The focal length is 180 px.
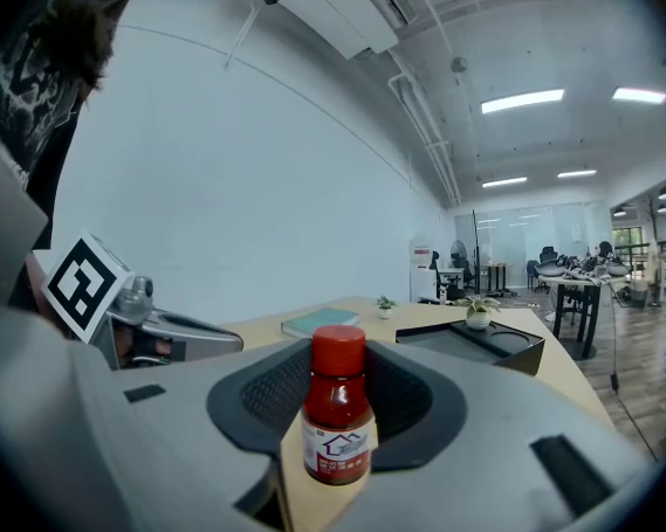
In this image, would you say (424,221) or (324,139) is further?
(424,221)

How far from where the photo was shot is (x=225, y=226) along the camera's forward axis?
0.672 meters

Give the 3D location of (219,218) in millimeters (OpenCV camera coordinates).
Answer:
(-480, -194, 653)

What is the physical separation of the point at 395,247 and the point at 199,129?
1.946 m

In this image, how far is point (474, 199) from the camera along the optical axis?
424.8 cm

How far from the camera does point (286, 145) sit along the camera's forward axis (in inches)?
34.52

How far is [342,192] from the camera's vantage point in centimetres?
124.9

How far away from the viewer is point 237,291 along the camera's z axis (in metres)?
0.713

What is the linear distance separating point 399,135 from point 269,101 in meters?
2.565

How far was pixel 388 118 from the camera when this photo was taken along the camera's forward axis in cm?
210.4

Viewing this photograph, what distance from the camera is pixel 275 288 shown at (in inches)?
33.54

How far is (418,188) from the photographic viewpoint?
2846mm

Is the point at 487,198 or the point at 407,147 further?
the point at 487,198

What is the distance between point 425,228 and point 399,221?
133.9cm

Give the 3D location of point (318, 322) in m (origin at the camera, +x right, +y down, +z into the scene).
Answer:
(-0.049, 0.198, 0.609)

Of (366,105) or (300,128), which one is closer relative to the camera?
(300,128)

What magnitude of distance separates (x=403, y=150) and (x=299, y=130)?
2.314 m

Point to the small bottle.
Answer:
(340, 419)
